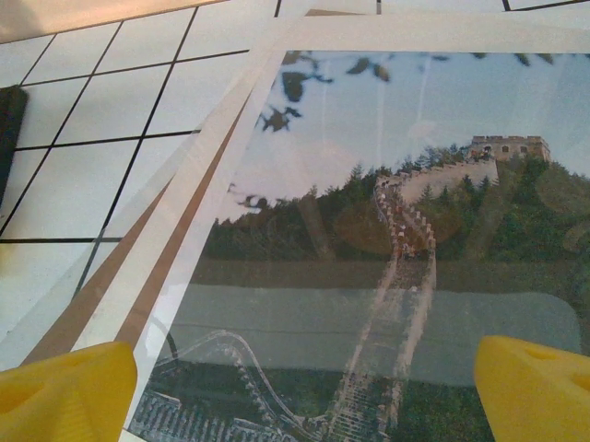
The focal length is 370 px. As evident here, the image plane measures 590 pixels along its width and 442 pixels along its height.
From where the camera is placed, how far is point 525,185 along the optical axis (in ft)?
0.673

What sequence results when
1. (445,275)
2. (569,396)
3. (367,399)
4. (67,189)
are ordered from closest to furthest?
(569,396), (367,399), (445,275), (67,189)

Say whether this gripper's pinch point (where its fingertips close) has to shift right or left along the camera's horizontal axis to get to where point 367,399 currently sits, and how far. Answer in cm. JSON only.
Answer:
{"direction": "right", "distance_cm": 3.2}

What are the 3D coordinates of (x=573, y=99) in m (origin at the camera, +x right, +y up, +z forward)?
(0.175, 0.078, 0.226)

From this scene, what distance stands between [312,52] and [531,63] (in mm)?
166

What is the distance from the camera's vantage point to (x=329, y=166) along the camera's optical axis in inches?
9.67

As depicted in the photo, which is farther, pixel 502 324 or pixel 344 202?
pixel 344 202

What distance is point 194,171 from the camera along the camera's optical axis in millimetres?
274

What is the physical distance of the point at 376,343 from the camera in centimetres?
18.1

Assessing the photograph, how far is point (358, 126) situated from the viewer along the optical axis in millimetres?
258

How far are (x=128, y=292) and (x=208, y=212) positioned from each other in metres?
0.073

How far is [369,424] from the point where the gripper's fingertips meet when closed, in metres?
0.096

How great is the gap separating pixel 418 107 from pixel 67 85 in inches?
14.26

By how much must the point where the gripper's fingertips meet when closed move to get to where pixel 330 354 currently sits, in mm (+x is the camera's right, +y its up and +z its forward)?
(16, -31, 91)

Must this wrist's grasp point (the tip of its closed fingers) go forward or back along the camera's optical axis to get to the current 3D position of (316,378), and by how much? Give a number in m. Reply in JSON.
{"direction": "forward", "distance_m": 0.086}

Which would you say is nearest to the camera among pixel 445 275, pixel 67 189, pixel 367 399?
pixel 367 399

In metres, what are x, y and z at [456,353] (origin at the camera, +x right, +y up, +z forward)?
(0.076, -0.060, 0.170)

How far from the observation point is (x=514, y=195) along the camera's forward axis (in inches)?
8.01

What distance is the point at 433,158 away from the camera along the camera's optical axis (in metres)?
0.229

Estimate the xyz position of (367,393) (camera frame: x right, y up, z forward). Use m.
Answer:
(0.034, -0.080, 0.171)

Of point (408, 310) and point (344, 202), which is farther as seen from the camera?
point (344, 202)

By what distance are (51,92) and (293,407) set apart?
408mm

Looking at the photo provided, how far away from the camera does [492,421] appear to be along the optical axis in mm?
86

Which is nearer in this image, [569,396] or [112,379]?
[569,396]

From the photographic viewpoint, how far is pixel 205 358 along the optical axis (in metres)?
0.198

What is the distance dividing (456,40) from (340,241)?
0.192 metres

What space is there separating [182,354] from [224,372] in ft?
0.091
